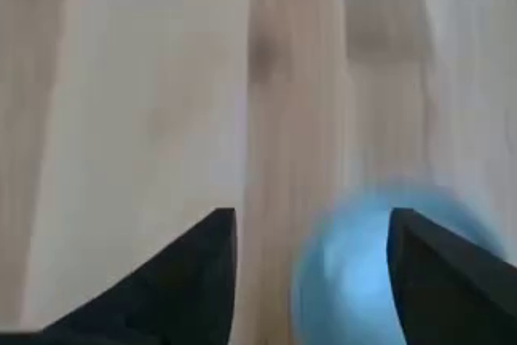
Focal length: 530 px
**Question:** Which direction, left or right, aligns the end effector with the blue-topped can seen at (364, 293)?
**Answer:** right

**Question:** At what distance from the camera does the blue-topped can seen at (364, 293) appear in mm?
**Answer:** 198

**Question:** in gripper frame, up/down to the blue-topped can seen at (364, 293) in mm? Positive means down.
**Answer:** 66

